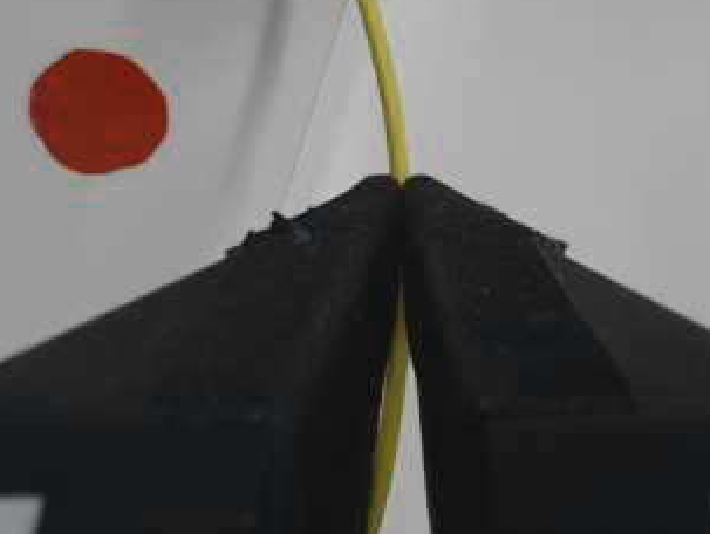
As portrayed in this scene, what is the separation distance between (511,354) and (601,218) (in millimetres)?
124

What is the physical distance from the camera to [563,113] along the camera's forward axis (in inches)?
8.27

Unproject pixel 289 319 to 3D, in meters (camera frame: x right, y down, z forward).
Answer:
(-0.004, 0.003, 0.100)

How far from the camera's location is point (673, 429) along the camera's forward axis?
0.252 feet

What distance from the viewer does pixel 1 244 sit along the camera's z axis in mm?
193

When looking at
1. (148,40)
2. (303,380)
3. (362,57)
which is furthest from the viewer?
(362,57)

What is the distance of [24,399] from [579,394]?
3.1 cm

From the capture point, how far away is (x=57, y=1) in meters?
0.181

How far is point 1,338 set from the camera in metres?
0.198

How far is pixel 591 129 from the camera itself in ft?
0.692

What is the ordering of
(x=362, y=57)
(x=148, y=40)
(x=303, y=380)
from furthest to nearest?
(x=362, y=57)
(x=148, y=40)
(x=303, y=380)

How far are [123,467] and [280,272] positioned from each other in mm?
42

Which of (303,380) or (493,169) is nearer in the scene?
(303,380)

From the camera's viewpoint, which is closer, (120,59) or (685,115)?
(120,59)

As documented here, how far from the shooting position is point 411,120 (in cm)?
20.9

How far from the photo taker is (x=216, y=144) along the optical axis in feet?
0.619

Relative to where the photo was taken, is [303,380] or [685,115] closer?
[303,380]

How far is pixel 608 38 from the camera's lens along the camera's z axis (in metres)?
0.207

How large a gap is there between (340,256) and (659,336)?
0.106 ft

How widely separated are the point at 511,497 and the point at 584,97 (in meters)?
0.143

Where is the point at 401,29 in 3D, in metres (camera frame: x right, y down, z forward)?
(0.006, -0.033, 0.205)

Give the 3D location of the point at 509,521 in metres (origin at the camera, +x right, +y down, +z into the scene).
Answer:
(0.007, 0.012, 0.072)
